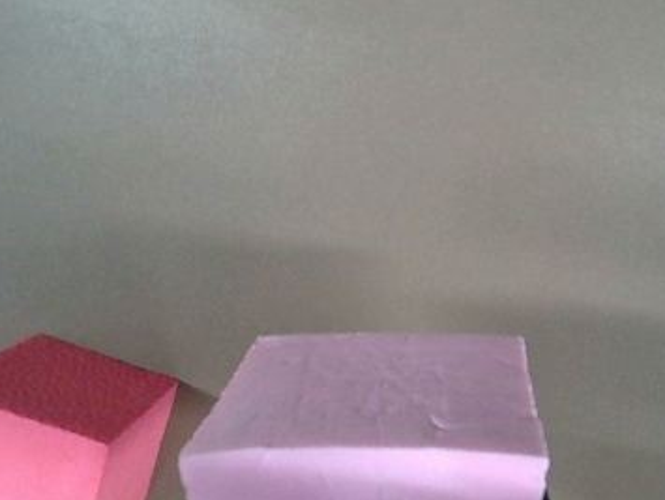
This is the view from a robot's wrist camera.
How far is the spot at pixel (169, 474) from the spot at pixel (143, 407)? (Unit: millimetres) Number only.
=> 50
What depth does the camera see the spot at pixel (143, 407) at? (Unit: millimetres) Number only.
=> 268
Tell me the distance from the viewpoint to the spot at pixel (216, 51). (Unit: millimetres) Number only.
=> 269
If you measured from the camera, would the spot at pixel (169, 474) or the spot at pixel (643, 291) be closer?
=> spot at pixel (643, 291)
The spot at pixel (643, 291) from the spot at pixel (107, 126), distance? (Unit: millimetres) Number only.
=> 209
Quick one: depth of the spot at pixel (143, 323)? (Unit: millimetres) Number only.
=> 294
Kindly provide the distance between the spot at pixel (143, 323) and the spot at pixel (221, 173). (Unit: millimetres) Number only.
=> 67
